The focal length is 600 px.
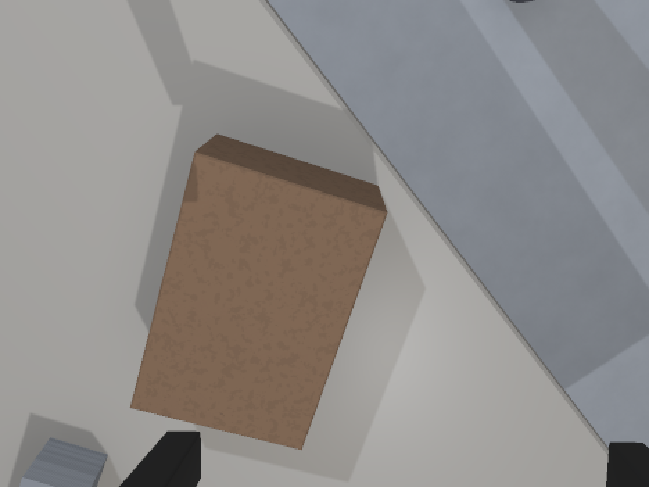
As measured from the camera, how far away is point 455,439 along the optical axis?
0.320 meters

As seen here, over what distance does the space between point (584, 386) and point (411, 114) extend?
0.559m

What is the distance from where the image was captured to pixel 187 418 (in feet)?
0.851

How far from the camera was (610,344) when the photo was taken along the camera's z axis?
3.207ft

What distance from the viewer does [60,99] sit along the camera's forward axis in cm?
26.5

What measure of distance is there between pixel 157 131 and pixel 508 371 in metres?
0.209

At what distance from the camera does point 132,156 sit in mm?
272

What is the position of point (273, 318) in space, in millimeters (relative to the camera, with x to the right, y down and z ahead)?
(-20, 30, 244)

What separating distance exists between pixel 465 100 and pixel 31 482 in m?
0.731

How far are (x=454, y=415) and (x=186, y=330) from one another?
154 mm

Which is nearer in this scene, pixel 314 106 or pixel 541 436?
pixel 314 106

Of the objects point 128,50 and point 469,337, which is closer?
point 128,50

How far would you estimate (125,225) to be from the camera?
0.927ft

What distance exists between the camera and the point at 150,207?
0.918ft

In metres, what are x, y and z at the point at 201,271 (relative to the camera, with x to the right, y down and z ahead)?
(-0.048, 0.011, 0.238)

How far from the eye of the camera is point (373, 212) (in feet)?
0.754
